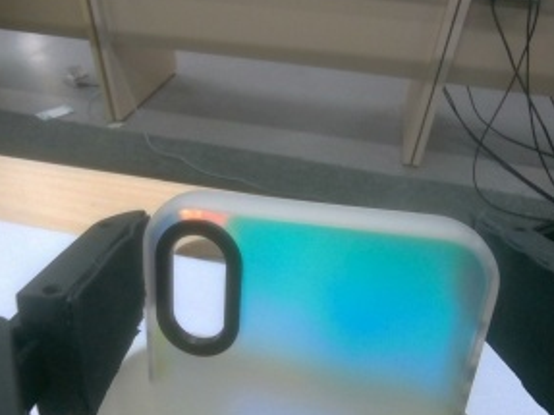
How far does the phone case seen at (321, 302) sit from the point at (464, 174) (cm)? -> 160.8 cm.
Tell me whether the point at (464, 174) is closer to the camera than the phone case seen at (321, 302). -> No.
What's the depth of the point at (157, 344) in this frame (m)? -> 0.088 m.
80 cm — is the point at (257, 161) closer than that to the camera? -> No.
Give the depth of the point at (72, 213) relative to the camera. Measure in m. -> 0.326 m.
